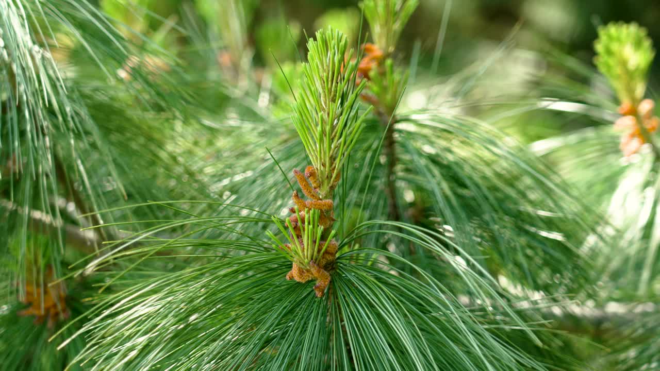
<question>At what distance from the camera does the new growth shoot at (325, 153) appear? Answer in metres.</question>
<answer>0.389 m</answer>
<question>What size is the new growth shoot at (325, 153) along its longest edge? Answer in metres.</question>
<answer>0.115 m</answer>
